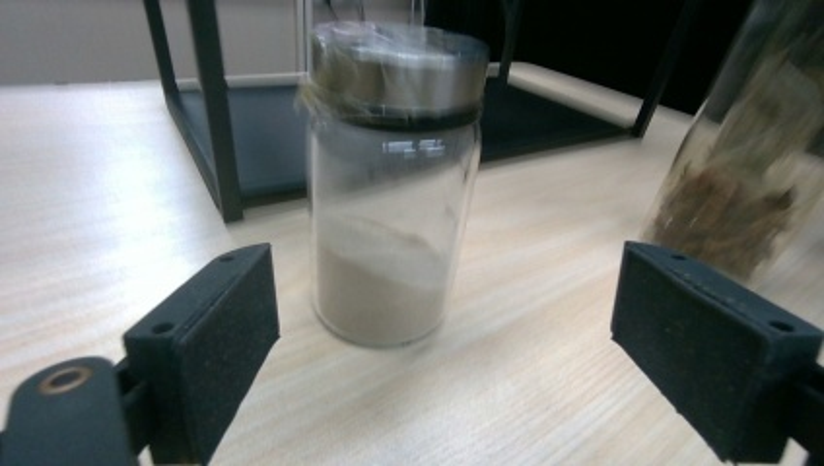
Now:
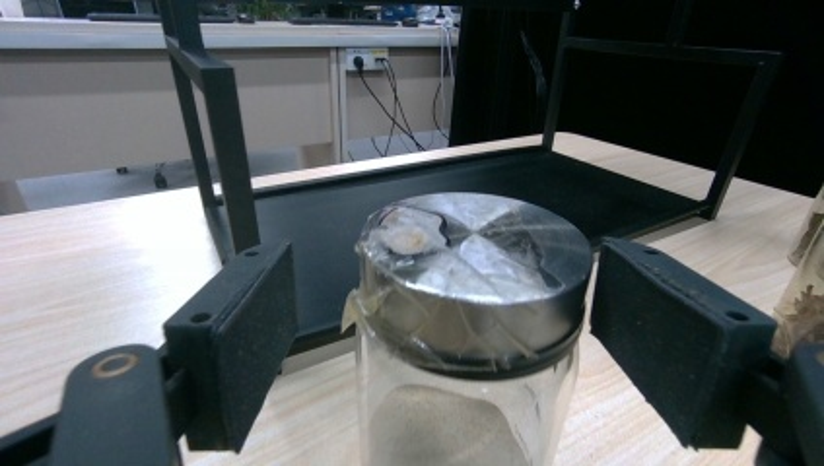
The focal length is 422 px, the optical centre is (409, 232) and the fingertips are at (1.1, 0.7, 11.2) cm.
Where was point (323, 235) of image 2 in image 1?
[288, 125]
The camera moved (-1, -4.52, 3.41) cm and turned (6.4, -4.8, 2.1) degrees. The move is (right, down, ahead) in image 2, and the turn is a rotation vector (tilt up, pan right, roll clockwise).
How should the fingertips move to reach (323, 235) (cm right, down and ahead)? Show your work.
In image 1: (288, 125)
Lens distortion: small
Corrected for the turn = (288, 125) rotated by (-6.4, 4.8, -2.1) degrees = (325, 179)
Parallax in y = 179 - 235 = -56 px
Pixels from centre = 179 - 232 = -53 px
Depth = (focal length * move down - pixels from centre * move ahead) / parallax = (422 * (-4.52) - (-53) * 3.41) / (-56) = (-1907.44 - (-180.73)) / (-56) = -1726.71 / (-56) = 30.8 cm
Right of the camera = (x - centre x) * depth / focal length = (323 - 409) * 30.8 / 422 = -6.3 cm
Down from the camera = (y - centre y) * depth / focal length = (235 - 232) * 30.8 / 422 = 0.2 cm
From the fingertips = (right, down, depth) - fingertips = (-6.3, 0.2, 30.8) - (1.1, 0.7, 11.2) = (-7.4, -0.5, 19.6) cm
If I closed now, would that point be between the fingertips? no
